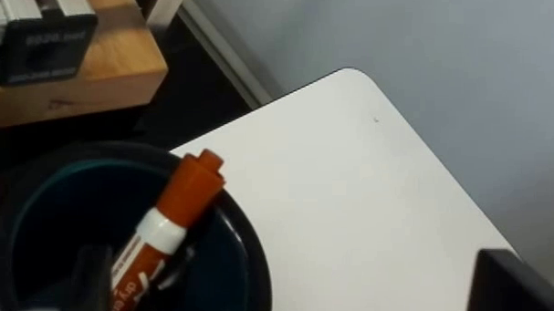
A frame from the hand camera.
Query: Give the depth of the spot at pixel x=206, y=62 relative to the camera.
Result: About 1.571 meters.
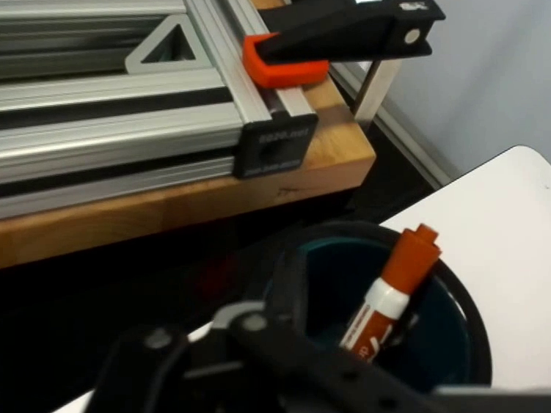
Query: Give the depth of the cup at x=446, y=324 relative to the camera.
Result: About 0.220 meters.
